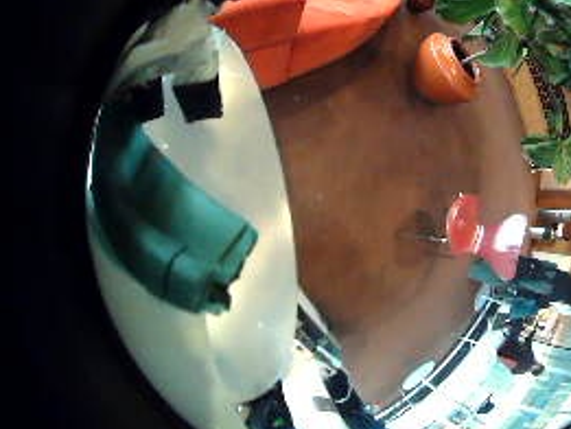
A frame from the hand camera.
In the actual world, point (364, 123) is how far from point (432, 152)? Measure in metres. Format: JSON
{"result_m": 0.712}
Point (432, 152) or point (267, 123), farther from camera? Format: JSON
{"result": "point (432, 152)"}
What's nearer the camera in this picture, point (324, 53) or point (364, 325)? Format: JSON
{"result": "point (324, 53)"}
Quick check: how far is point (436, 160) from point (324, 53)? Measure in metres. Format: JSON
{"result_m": 1.268}
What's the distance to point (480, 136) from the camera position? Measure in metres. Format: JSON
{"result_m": 0.850}
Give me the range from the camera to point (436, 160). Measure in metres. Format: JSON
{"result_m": 0.947}
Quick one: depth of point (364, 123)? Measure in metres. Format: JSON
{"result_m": 0.953}
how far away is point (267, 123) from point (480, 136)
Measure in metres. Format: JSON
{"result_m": 2.504}
